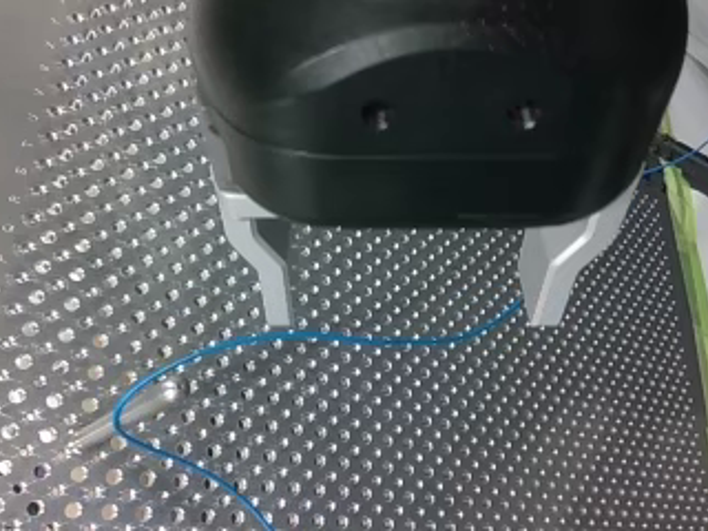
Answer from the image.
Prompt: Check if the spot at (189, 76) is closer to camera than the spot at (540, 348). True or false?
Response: true

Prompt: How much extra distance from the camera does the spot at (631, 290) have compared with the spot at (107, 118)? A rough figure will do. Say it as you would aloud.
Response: twenty-nine centimetres

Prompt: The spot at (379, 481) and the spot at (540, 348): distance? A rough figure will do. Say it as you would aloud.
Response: twenty-three centimetres

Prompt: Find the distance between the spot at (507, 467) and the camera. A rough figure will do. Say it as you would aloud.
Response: fifty-seven centimetres

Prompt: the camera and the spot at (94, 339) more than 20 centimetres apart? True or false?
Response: true

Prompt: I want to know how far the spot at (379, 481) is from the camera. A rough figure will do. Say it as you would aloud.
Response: fifty centimetres

